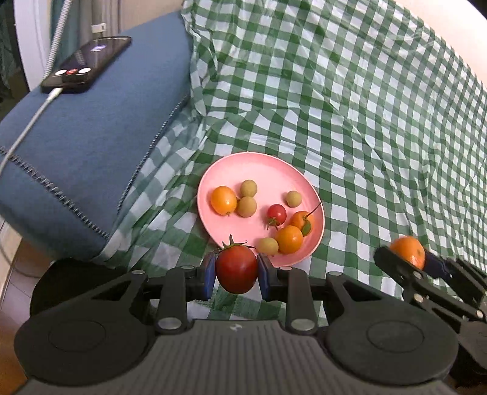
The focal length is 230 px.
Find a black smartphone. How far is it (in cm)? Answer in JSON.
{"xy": [87, 63], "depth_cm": 19.5}
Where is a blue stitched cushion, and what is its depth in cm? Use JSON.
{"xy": [91, 136], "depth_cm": 18.5}
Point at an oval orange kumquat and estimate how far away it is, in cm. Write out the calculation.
Location: (223, 200)
Endpoints: (217, 187), (229, 214)
Size in pixels = √((229 - 217)² + (214 - 187)²) = 30 px
Physical size ≈ 4.0 cm
Distance from the camera = focal length · physical size / size in pixels = 230 · 4.0 / 30 = 30.7 cm
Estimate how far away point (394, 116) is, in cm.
52.4
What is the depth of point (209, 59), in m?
0.41
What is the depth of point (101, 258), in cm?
20.8
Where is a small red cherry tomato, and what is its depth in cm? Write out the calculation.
Location: (276, 213)
Endpoints: (276, 204), (276, 227)
Size in pixels = 227 - 204 = 23 px
Physical size ≈ 3.3 cm
Distance from the camera = focal length · physical size / size in pixels = 230 · 3.3 / 23 = 33.0 cm
